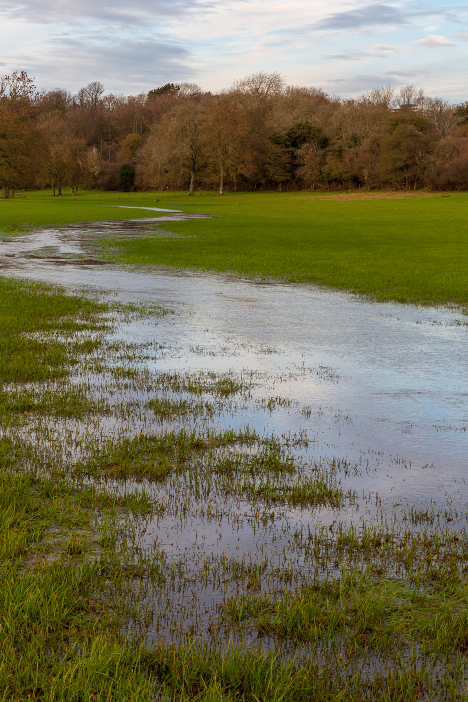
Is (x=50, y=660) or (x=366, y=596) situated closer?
(x=50, y=660)

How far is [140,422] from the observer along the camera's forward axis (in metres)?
7.60

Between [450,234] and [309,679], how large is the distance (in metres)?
37.0

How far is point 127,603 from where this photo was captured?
4.06 m

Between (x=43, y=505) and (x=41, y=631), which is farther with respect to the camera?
(x=43, y=505)

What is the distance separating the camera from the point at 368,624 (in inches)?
155

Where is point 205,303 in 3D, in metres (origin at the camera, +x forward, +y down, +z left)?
(16.40, -1.16, 0.68)

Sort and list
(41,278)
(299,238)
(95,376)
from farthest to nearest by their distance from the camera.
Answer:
(299,238), (41,278), (95,376)

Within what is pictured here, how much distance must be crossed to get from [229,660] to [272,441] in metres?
3.68

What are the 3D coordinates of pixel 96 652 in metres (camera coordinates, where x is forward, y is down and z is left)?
(3.51, 1.55, 0.70)

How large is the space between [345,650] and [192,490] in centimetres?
236

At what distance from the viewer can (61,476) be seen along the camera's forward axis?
598cm

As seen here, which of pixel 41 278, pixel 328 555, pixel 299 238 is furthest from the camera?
pixel 299 238

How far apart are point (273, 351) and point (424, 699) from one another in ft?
26.9

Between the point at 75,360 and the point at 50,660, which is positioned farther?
the point at 75,360

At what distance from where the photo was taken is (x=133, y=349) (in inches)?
443

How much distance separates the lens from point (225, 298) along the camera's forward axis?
17205 mm

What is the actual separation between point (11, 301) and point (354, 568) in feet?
41.0

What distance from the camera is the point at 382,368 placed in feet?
34.3

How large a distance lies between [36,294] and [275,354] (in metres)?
7.92

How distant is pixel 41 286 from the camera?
18213 mm

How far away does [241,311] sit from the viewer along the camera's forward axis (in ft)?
50.1

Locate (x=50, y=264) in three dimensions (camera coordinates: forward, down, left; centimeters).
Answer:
(2426, -313, 660)
